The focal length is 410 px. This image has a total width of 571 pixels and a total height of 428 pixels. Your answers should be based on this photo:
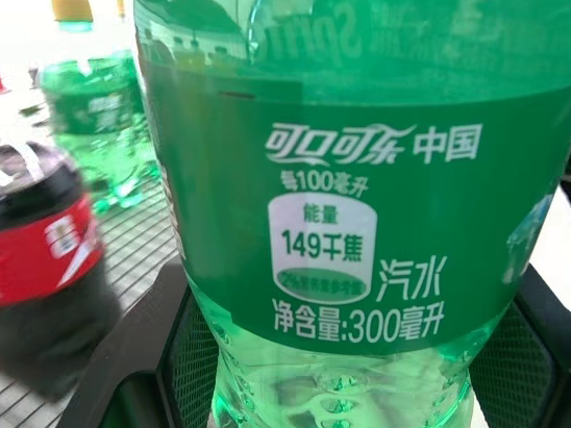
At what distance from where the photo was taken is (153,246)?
307 millimetres

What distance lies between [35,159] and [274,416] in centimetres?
14.6

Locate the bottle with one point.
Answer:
(369, 221)

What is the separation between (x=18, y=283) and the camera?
0.166 meters

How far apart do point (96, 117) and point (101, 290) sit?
0.506 feet

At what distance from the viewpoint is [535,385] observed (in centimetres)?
6.1

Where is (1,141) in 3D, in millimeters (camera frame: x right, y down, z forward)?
(-109, -28, 159)

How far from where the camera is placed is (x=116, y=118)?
12.16 inches

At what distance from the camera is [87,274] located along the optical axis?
186mm

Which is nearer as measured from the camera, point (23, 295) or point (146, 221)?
point (23, 295)

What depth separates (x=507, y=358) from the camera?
0.068 metres

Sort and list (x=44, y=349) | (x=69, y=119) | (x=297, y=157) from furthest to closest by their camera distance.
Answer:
(x=69, y=119), (x=44, y=349), (x=297, y=157)

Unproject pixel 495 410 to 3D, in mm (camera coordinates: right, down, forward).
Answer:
(37, 35, 72)

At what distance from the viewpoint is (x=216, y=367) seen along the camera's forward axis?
0.263 ft

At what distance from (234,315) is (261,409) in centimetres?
2.4

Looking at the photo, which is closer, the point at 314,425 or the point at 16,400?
the point at 314,425

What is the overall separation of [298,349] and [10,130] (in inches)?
6.23

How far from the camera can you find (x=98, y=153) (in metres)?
0.309
